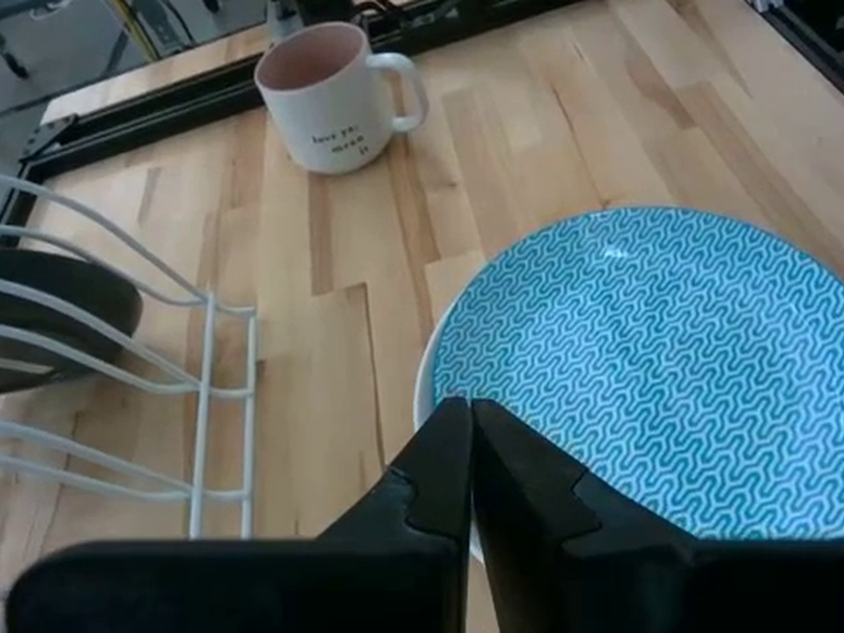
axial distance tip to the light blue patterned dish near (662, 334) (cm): 19
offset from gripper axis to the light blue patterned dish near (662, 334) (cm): right by 12, then down by 6
